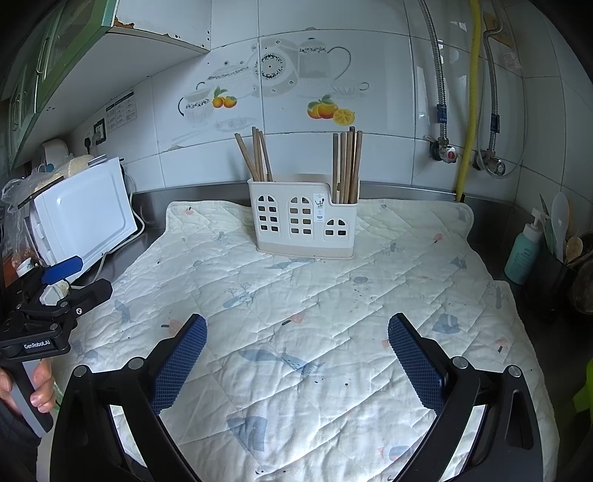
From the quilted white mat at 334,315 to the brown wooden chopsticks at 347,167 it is 20.8 cm.
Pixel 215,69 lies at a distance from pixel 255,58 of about 10.3 cm.
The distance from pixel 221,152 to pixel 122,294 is 39.3 cm.
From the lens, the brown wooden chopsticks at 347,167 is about 30.5 cm away.
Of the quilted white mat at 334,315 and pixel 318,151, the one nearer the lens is the quilted white mat at 334,315.
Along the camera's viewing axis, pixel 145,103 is 44.5 cm out.
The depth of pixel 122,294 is 34.3 cm.
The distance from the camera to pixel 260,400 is 20.0 cm.
